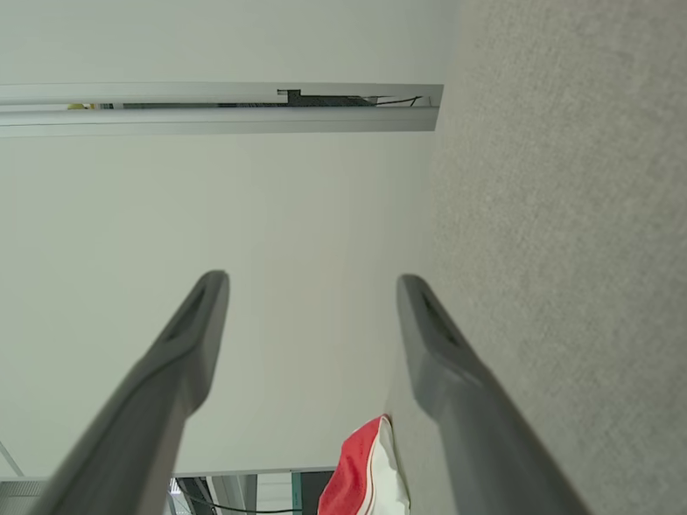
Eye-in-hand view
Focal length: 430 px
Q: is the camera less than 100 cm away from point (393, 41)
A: yes
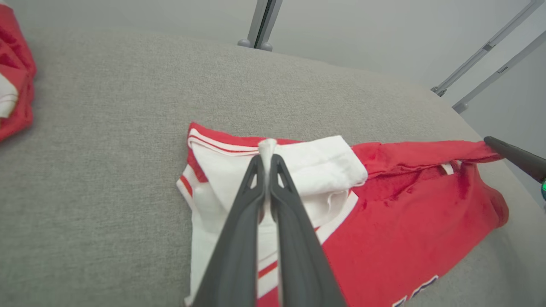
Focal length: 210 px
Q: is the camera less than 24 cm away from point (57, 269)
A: yes
